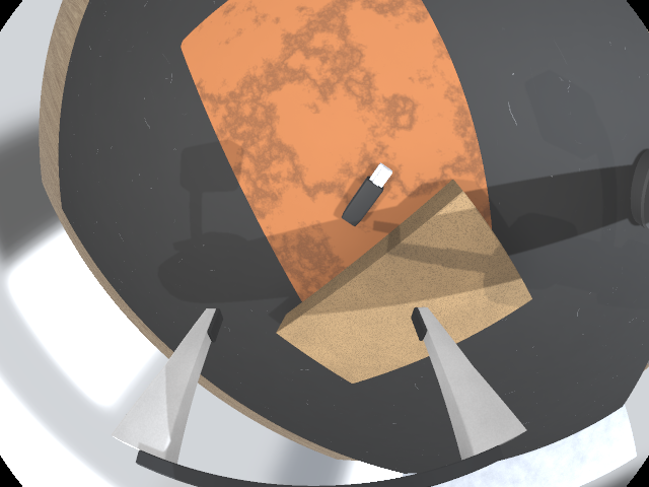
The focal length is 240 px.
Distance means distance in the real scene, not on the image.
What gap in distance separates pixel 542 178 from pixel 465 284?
11.6 cm

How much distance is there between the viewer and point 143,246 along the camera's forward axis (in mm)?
342

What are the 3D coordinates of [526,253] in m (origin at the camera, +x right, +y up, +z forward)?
(0.194, -0.009, 0.174)

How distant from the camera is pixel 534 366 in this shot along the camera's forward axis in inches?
9.38

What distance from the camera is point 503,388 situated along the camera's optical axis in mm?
278

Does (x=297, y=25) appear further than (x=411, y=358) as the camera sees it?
No

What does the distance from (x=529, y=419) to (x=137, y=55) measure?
3.327 feet

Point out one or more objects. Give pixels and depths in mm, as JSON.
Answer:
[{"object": "plug", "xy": [366, 195], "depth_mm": 182}, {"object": "box", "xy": [402, 278], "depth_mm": 186}]

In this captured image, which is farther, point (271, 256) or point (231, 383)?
point (231, 383)

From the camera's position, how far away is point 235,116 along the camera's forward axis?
0.19 meters

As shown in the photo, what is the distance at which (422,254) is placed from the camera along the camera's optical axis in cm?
17.1

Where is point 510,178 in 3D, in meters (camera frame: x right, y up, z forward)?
(0.152, 0.053, 0.151)

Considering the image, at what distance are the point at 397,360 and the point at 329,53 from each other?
0.30m

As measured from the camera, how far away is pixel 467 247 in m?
0.16

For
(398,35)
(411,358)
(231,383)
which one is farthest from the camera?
(231,383)

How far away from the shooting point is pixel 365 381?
1.131 ft

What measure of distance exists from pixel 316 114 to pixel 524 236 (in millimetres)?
214

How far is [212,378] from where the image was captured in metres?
0.58
